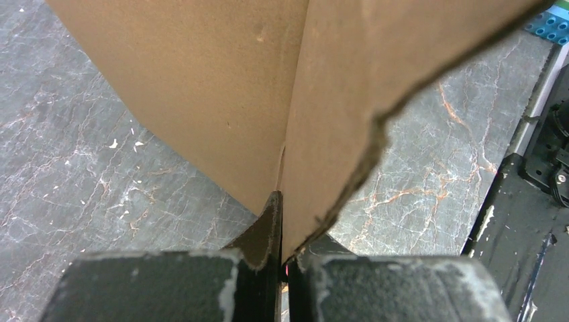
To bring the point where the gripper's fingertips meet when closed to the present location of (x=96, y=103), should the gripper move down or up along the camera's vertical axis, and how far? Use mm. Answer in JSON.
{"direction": "up", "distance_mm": 83}

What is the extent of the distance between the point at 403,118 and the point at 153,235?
295 mm

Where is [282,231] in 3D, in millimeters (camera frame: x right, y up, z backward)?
(-2, -24, -99)

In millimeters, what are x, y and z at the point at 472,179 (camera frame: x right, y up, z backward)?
(200, -19, -316)

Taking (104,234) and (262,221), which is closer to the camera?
(262,221)

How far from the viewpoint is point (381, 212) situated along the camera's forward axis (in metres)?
0.294

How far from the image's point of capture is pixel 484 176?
31.8 cm

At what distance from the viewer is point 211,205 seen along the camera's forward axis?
284 mm

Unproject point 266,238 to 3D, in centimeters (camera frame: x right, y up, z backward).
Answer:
(-0.7, -2.3, -8.8)

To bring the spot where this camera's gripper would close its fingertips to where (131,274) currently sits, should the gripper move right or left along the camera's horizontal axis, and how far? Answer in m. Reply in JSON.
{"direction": "left", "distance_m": 0.016}

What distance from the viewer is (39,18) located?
1.164ft

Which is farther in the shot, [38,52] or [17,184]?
[38,52]

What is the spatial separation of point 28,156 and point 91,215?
0.095m

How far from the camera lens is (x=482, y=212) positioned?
0.993ft

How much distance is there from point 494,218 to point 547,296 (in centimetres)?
7.9

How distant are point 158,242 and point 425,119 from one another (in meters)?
0.318

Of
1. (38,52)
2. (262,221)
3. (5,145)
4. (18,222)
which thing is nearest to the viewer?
(262,221)

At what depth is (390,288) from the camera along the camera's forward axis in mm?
31

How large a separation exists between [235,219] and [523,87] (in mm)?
397

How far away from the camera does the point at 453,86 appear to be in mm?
363

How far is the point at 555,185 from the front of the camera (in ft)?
1.002

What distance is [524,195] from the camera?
0.312m

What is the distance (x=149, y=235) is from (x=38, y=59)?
254 mm

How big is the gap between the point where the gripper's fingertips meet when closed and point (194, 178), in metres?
0.171

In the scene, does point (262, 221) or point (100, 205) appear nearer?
point (262, 221)

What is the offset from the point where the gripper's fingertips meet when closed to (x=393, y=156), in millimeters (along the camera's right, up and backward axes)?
(117, 24, -170)

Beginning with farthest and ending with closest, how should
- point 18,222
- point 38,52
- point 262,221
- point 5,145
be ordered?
point 38,52 > point 5,145 > point 18,222 > point 262,221
